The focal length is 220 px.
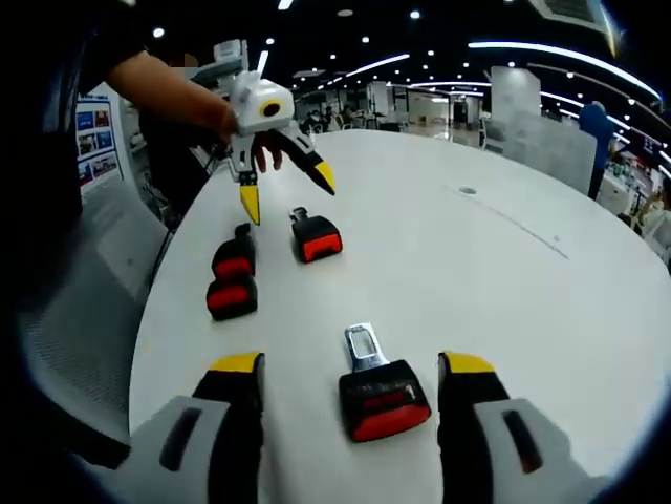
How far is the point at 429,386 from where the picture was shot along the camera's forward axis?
13.0 centimetres

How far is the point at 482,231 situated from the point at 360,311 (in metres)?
0.22

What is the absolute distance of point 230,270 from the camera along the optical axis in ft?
0.74

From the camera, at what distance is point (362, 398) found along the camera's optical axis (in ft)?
0.35

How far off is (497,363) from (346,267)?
0.18m

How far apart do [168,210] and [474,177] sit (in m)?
1.81

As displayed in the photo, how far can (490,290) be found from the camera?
0.627 feet

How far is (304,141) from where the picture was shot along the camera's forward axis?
270 millimetres

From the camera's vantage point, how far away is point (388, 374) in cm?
11.7

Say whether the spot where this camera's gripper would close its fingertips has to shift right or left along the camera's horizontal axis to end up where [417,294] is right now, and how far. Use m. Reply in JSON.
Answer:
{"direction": "right", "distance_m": 0.067}

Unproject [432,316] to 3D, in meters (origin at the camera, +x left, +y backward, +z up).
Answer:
(-0.078, -0.179, -0.051)

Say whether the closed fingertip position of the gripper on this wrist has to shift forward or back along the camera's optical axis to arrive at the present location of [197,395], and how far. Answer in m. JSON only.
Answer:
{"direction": "back", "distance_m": 0.066}

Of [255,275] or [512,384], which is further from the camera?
[255,275]

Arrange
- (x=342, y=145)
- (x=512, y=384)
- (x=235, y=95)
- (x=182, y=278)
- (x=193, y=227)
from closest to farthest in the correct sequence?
1. (x=512, y=384)
2. (x=235, y=95)
3. (x=182, y=278)
4. (x=193, y=227)
5. (x=342, y=145)

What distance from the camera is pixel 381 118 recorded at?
15.952 ft

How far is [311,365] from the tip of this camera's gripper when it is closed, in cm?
4.5

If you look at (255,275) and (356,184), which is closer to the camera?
(255,275)

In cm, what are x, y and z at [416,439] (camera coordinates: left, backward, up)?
(-4.7, -10.0, -11.6)

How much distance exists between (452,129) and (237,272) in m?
6.23

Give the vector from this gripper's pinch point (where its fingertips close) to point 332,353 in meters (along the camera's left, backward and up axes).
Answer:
(0.012, -0.037, -0.013)

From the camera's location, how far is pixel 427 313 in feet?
0.60

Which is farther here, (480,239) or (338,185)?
(338,185)

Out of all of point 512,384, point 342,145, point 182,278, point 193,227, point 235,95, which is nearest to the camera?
point 512,384

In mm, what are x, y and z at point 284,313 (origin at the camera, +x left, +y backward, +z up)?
(55, -199, -52)

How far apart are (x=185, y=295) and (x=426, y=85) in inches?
273.85

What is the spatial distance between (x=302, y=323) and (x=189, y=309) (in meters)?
0.15

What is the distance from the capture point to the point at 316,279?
0.23 meters
